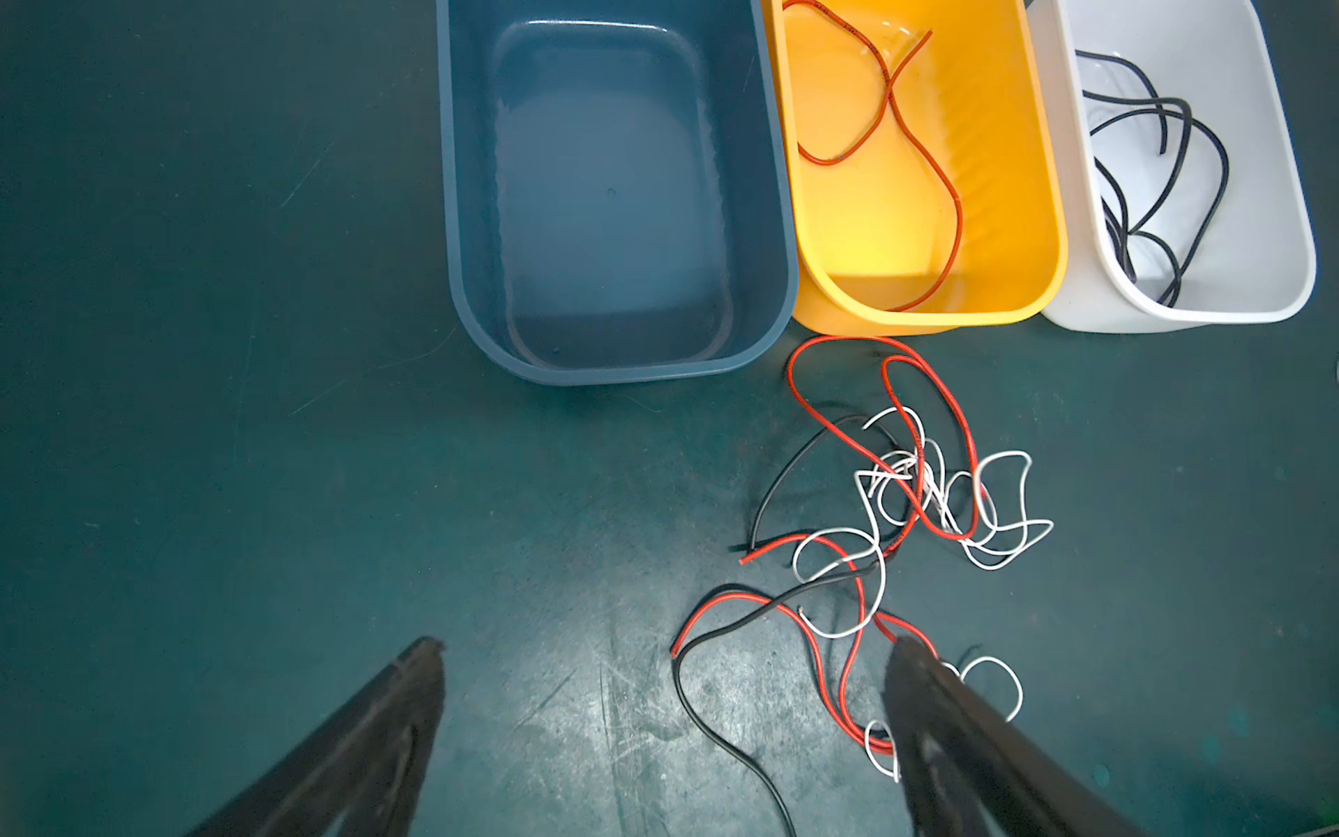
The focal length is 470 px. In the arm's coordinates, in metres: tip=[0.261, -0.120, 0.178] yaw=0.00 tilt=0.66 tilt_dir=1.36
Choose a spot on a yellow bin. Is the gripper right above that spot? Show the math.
Yellow bin: pixel (855, 239)
Spot straight below the gripper: (606, 557)
Offset right in the image: about 0.163 m
Offset up in the image: about 0.188 m
Image right, in the arm's axes = (cos(yaw), sin(yaw)) = (cos(0.00), sin(0.00)) = (1.000, 0.000)
Image up, in the arm's axes = (-sin(yaw), cos(yaw)) = (0.000, 1.000)
Move = offset right * image right + offset up * image up = 0.163 * (1.000, 0.000) + 0.188 * (0.000, 1.000) = (0.163, 0.188) m
New position = tip + move = (0.261, -0.120) + (0.163, 0.188) = (0.424, 0.068) m
Distance to move = sqrt(0.163^2 + 0.188^2) = 0.249 m
Lined up (within 0.02 m)? 0.249 >= 0.02, so no
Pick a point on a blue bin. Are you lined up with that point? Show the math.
Blue bin: pixel (609, 182)
Spot straight below the gripper: (606, 557)
Offset right in the image: about -0.001 m
Offset up in the image: about 0.209 m
Image right, in the arm's axes = (cos(yaw), sin(yaw)) = (cos(0.00), sin(0.00)) = (1.000, 0.000)
Image up, in the arm's axes = (-sin(yaw), cos(yaw)) = (0.000, 1.000)
Move = offset right * image right + offset up * image up = -0.001 * (1.000, 0.000) + 0.209 * (0.000, 1.000) = (-0.001, 0.209) m
New position = tip + move = (0.261, -0.120) + (-0.001, 0.209) = (0.260, 0.089) m
Distance to move = sqrt((-0.001)^2 + 0.209^2) = 0.209 m
Lined up (within 0.02 m)? 0.209 >= 0.02, so no
